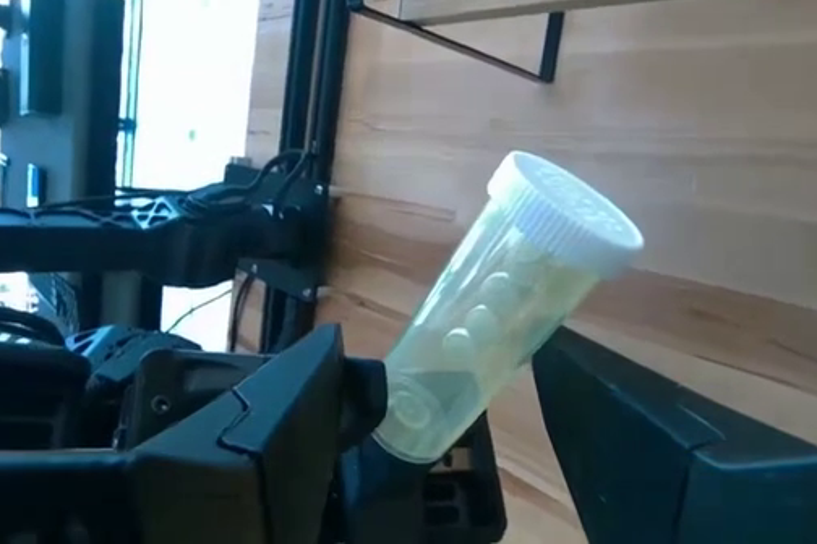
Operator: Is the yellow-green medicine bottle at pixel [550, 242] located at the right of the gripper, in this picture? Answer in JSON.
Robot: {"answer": true}
